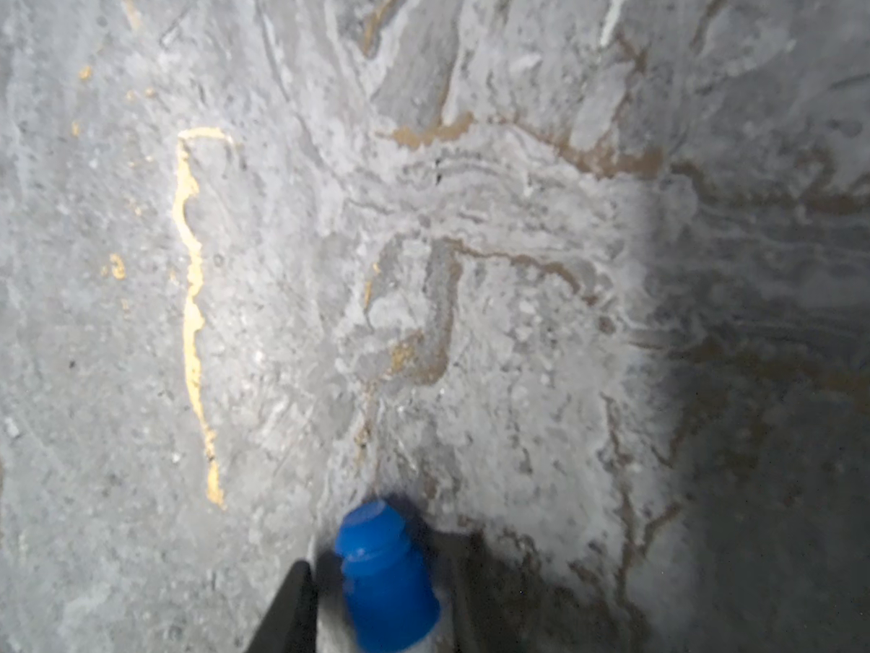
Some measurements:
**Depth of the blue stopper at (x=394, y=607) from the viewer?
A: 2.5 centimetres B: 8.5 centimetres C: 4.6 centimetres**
B

